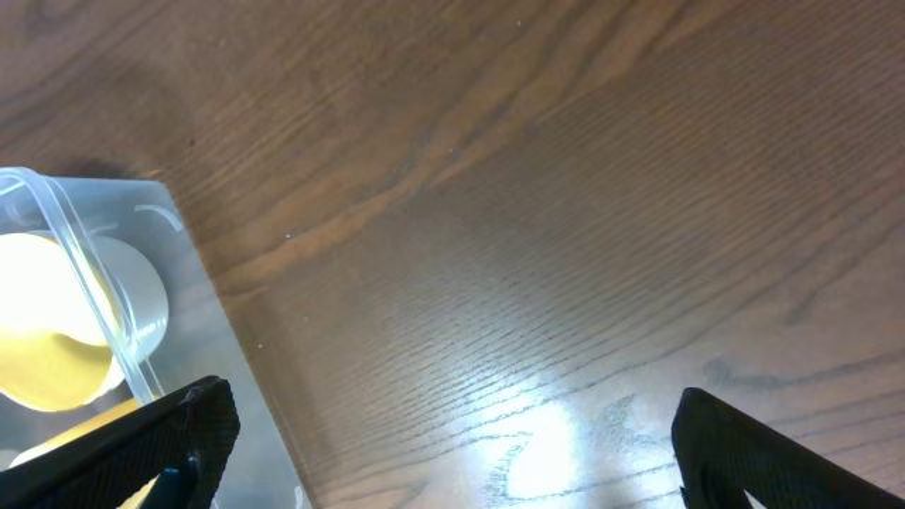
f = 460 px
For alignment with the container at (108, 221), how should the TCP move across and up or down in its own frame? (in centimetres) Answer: left by 20, then down by 2
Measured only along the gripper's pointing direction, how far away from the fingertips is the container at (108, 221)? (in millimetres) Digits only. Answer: 177
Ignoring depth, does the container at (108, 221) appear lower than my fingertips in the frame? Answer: no
